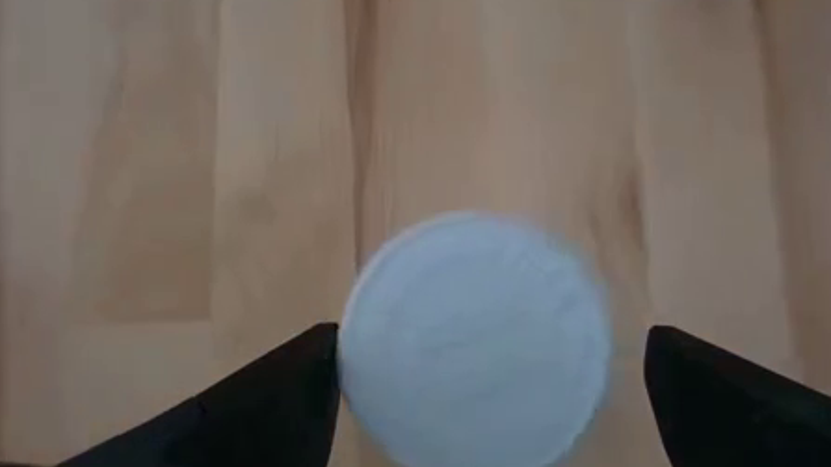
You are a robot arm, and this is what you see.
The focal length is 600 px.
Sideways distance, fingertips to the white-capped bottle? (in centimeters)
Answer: 0.6 centimeters left
